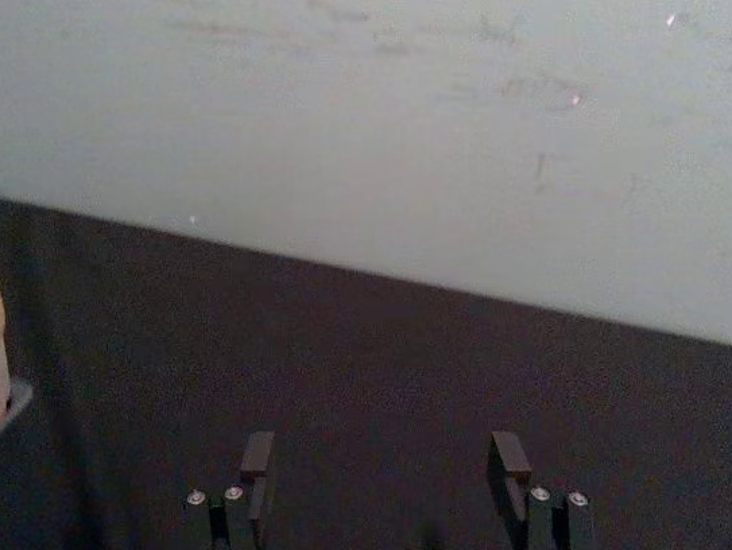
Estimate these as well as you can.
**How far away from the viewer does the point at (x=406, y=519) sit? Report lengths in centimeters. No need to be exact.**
About 25 centimeters.

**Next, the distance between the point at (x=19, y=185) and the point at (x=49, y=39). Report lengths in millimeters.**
About 134 millimeters.

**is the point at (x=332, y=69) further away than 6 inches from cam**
Yes.

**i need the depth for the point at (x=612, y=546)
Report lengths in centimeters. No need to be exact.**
About 25 centimeters.

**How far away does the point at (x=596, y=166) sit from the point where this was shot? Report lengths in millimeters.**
About 350 millimeters.

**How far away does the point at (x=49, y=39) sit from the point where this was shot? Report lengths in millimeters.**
About 367 millimeters.

